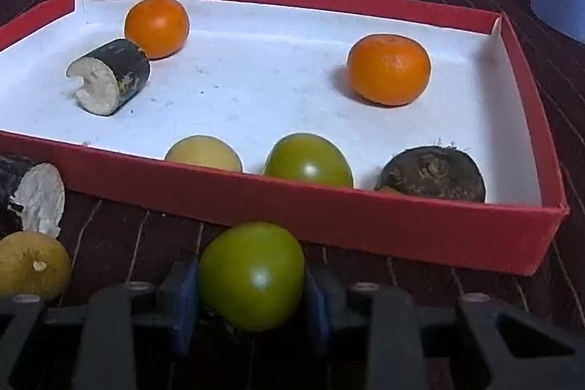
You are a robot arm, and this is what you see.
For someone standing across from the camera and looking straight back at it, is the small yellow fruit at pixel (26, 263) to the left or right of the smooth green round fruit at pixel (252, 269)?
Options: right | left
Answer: right
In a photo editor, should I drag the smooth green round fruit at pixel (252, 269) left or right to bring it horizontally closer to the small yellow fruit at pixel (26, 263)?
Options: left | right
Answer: left
